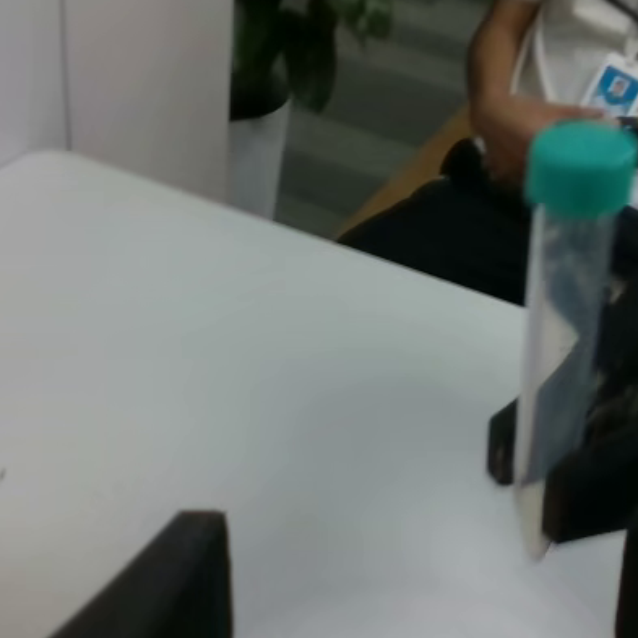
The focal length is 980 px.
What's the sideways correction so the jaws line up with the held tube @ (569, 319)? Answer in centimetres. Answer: Right: 3.4 cm.
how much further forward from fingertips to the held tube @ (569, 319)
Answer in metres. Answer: About 0.095 m.
